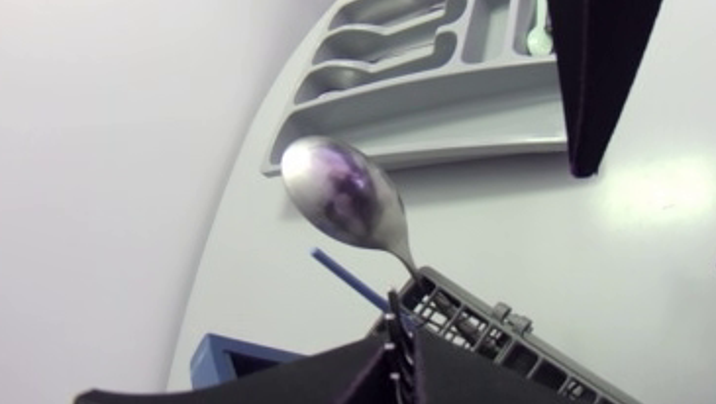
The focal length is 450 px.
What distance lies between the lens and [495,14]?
0.435 metres

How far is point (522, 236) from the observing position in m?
0.317

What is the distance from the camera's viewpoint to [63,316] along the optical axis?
493 mm

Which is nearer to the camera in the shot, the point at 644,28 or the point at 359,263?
the point at 644,28

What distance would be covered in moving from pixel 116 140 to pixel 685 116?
68.3 cm

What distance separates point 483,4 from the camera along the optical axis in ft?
1.413

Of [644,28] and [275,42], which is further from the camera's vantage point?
[275,42]

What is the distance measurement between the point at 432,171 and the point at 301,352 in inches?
8.52

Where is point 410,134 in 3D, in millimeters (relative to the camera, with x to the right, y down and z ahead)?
(54, -70, 452)

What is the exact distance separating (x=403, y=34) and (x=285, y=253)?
0.302 m

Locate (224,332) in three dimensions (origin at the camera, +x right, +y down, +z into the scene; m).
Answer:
(-0.170, 0.159, 0.523)

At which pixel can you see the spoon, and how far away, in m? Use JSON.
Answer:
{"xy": [338, 193], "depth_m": 0.182}

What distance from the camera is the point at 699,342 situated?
19.6 centimetres

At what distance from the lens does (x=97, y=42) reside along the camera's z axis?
1.851 ft

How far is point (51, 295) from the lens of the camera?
486mm

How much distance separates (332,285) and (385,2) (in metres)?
0.386

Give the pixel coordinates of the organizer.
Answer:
[424,61]

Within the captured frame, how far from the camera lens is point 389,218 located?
0.191 m

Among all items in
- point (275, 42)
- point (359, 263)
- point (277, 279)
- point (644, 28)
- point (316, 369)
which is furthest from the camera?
point (275, 42)
